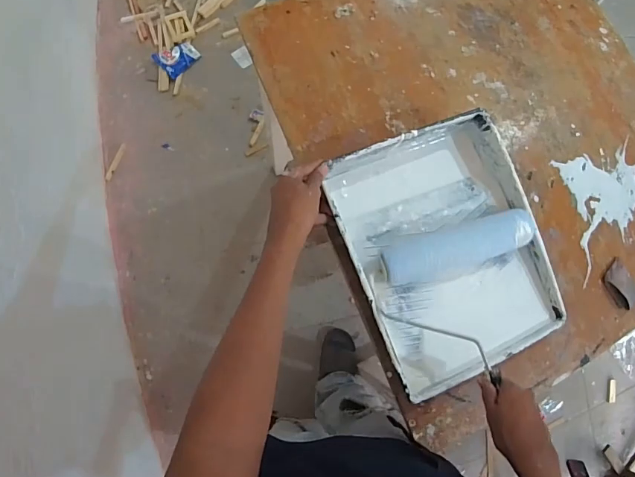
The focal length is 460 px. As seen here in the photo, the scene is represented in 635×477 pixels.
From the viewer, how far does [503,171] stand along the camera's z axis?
2.118 feet

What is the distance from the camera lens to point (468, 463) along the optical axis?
1312 mm

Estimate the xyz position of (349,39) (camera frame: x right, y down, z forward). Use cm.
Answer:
(5.6, -34.4, 74.0)

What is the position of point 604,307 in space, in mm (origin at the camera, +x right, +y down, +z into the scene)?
(498, 122, 674)

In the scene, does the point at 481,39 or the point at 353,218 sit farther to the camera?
the point at 481,39

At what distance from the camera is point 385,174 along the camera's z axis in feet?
2.254

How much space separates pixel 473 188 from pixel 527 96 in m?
0.236

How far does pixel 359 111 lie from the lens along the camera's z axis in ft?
2.329

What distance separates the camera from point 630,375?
143.4cm

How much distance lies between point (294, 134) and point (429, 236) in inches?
10.17

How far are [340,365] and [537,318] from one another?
84.7cm

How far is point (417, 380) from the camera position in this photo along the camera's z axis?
2.013ft

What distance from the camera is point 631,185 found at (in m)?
0.715

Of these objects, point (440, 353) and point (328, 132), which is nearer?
point (440, 353)

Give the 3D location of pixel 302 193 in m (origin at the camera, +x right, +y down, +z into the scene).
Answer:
(-0.018, -0.053, 0.541)

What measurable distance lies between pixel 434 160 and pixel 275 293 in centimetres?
36.4

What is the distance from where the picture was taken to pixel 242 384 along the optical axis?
1.242ft

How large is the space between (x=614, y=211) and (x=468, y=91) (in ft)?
1.141

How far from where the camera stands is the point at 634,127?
0.735m

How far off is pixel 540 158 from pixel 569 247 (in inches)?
6.36
